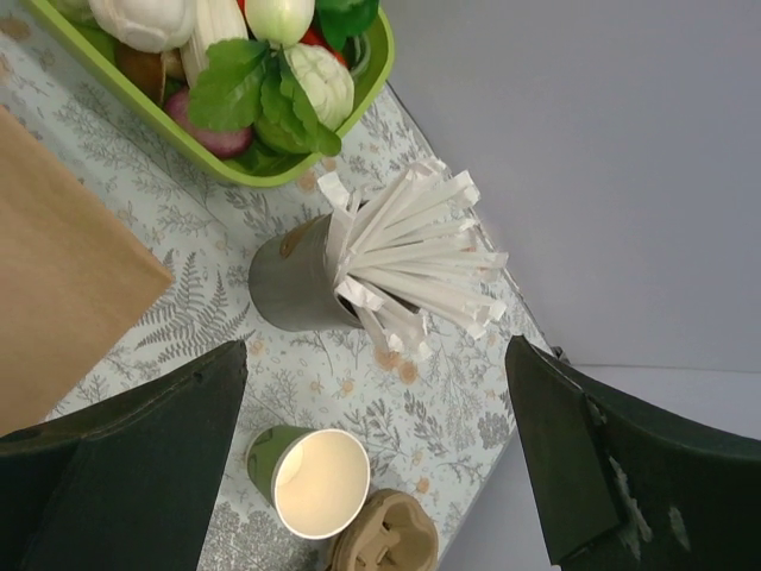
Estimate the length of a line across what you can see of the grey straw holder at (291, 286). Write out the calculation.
True size ≈ 9.1 cm
Edges: (285, 235), (311, 330)
Size in the image = √((311 - 285)² + (330 - 235)²) = 98 px
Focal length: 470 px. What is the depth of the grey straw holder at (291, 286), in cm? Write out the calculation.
Distance from the camera = focal length · true size / size in the image = 470 · 9.1 / 98 = 43.6 cm
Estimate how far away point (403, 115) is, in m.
0.614
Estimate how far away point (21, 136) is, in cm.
28.8
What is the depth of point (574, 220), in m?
0.598
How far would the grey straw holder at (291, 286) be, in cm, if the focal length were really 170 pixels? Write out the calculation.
Distance from the camera = focal length · true size / size in the image = 170 · 9.1 / 98 = 15.8 cm
